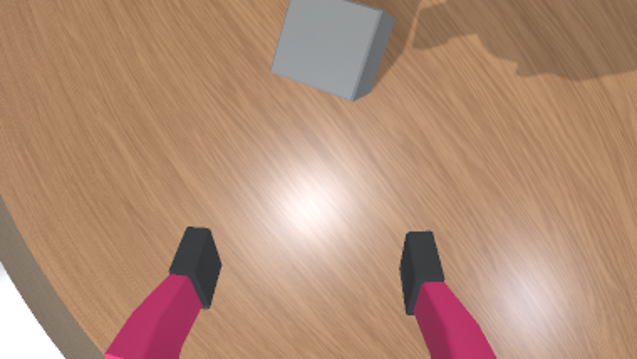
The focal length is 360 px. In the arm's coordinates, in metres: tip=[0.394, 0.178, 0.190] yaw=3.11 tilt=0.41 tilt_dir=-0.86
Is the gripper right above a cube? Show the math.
Cube: pixel (331, 44)
Spot straight below the gripper: (378, 150)
Offset right in the picture ≈ -0.018 m
Offset up in the picture ≈ 0.070 m
Picture right, in the arm's axes = (cos(yaw), sin(yaw)) = (cos(3.11), sin(3.11)) = (-1.000, 0.032)
Picture up, in the arm's axes = (-sin(yaw), cos(yaw)) = (-0.032, -1.000)
Move = offset right · picture right + offset up · picture up = -0.018 · (-1.000, 0.032) + 0.070 · (-0.032, -1.000) = (0.016, -0.071) m
Goal = tip + move = (0.394, 0.178) + (0.016, -0.071) = (0.410, 0.107) m
Length of the move = √(0.016² + (-0.071)²) = 0.073 m
Lined up (within 0.02 m)? 0.073 ≥ 0.02, so no
